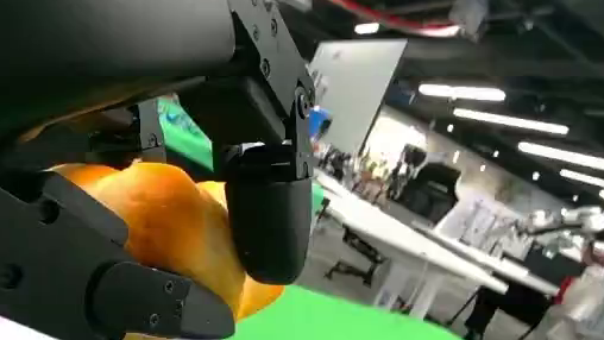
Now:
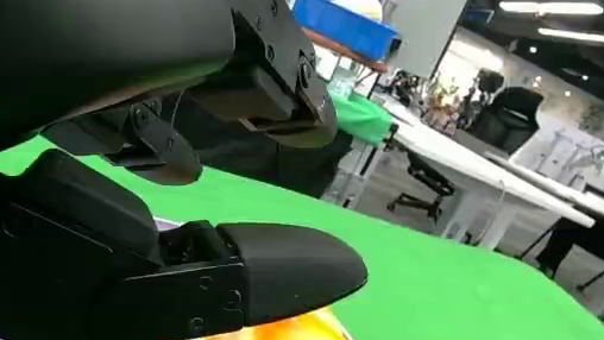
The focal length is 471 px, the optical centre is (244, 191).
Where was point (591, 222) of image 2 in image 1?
[505, 289]
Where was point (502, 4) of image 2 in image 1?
[421, 88]
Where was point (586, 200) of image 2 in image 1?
[502, 267]
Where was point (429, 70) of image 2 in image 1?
[357, 147]
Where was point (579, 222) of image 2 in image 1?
[495, 289]
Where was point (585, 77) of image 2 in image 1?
[496, 154]
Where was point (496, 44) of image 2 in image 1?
[419, 121]
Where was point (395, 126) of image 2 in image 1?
[326, 200]
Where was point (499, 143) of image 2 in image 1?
[425, 213]
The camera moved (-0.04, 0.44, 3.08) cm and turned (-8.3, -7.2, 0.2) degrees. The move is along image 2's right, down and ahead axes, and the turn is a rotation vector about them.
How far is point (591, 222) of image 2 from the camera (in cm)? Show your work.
In image 1: (505, 289)
Lens distortion: too large to triangulate
Depth ≈ 118.8 cm
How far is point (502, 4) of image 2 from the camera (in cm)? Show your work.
In image 1: (421, 88)
Lens distortion: small
Corrected for the turn = (421, 88) rotated by (8.3, 7.2, -0.2) degrees = (502, 4)
Shift in x = 502 - 502 = 0 px, too small to triangulate
Depth ≈ 494.7 cm
